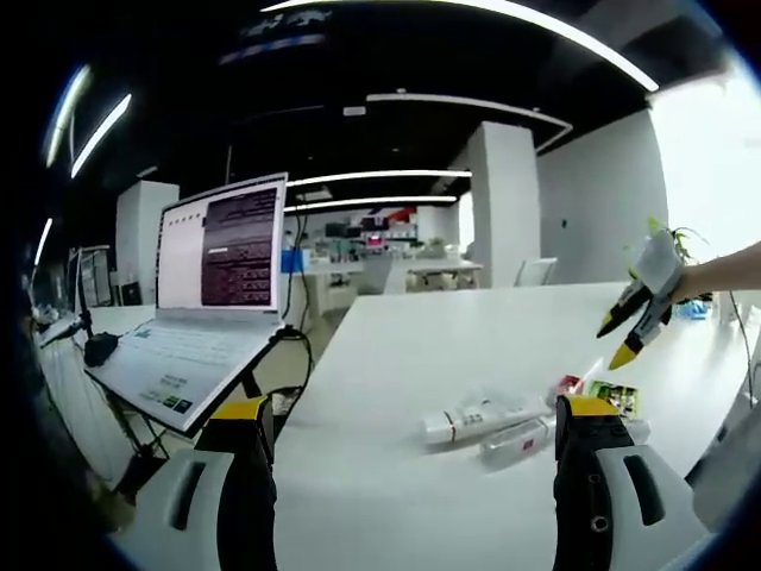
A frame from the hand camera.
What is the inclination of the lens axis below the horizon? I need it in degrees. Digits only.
9
